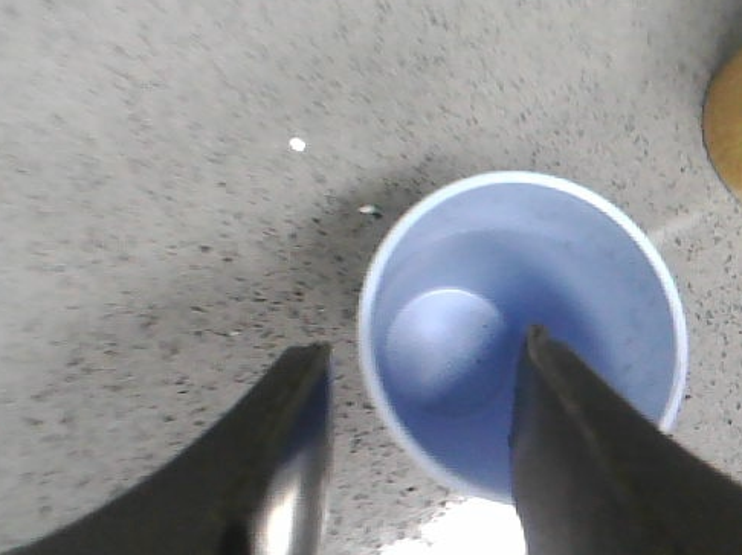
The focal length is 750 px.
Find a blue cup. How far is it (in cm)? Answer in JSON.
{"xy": [504, 252], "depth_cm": 23.4}
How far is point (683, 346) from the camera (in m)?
0.18
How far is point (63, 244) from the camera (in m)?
0.27
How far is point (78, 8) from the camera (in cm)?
28.5
